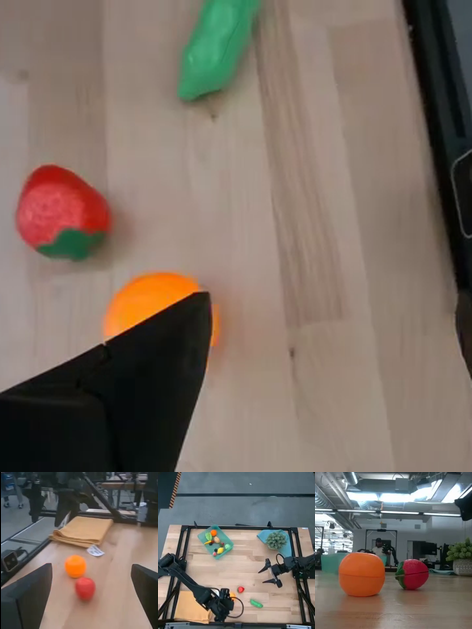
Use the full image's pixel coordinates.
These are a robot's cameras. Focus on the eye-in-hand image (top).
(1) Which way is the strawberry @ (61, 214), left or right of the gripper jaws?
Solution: Should be left.
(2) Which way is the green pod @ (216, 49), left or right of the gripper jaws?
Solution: Should be left.
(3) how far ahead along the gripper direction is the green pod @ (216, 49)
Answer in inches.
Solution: Close to 6.3 in.
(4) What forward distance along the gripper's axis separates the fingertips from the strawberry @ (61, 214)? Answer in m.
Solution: 0.096 m.
